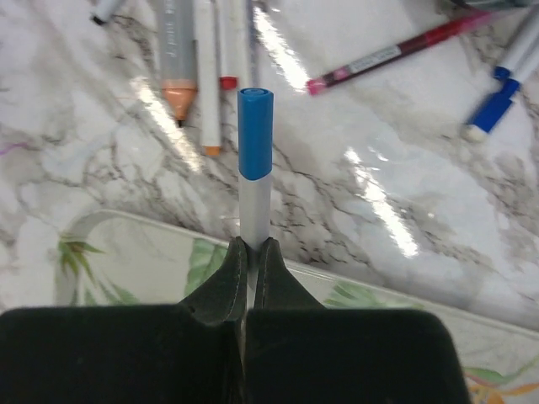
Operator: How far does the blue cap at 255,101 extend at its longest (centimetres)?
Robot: 3.1 centimetres or so.
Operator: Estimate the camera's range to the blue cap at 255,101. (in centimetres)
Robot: Estimated at 10.6 centimetres.
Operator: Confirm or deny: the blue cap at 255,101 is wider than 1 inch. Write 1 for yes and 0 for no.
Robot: 0
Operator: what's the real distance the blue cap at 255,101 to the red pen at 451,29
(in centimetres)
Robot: About 15.9 centimetres, straight-line.
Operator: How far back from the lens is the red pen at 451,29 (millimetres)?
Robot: It's 194 millimetres away.
